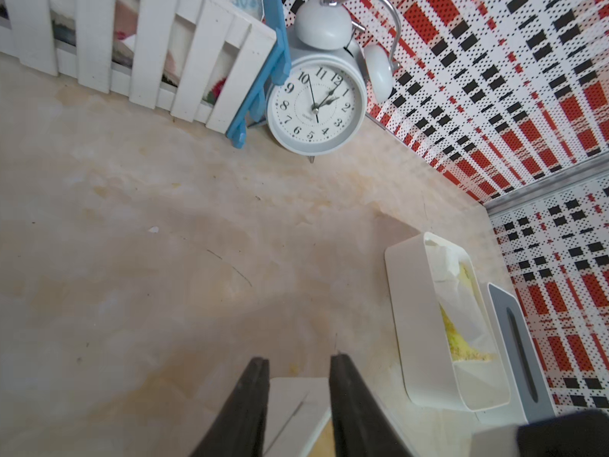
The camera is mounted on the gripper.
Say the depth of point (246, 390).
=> Approx. 3.0 inches
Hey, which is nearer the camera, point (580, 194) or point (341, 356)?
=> Point (341, 356)
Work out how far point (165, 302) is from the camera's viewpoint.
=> Approx. 6.9 inches
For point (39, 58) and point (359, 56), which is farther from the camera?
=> Point (359, 56)
